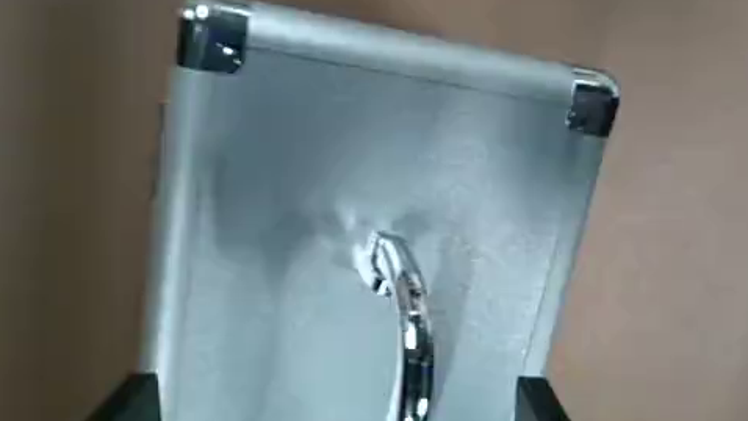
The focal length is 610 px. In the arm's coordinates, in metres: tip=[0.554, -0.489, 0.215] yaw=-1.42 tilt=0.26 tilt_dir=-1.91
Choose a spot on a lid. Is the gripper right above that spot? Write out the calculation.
Lid: pixel (371, 259)
Spot straight below the gripper: (315, 298)
Error right in the picture ~ 0.018 m
Error up in the picture ~ 0.014 m
Picture right, in the arm's axes = (cos(yaw), sin(yaw)) = (cos(-1.42), sin(-1.42)) = (0.150, -0.989)
Picture up, in the arm's axes = (-sin(yaw), cos(yaw)) = (0.989, 0.150)
Move = error right * picture right + error up * picture up = 0.018 * (0.150, -0.989) + 0.014 * (0.989, 0.150) = (0.017, -0.016) m
Target = tip + move = (0.554, -0.489) + (0.017, -0.016) = (0.571, -0.505) m
Distance to move = sqrt(0.017**2 + (-0.016)**2) = 0.023 m
Lined up (within 0.02 m)? 0.023 >= 0.02, so no
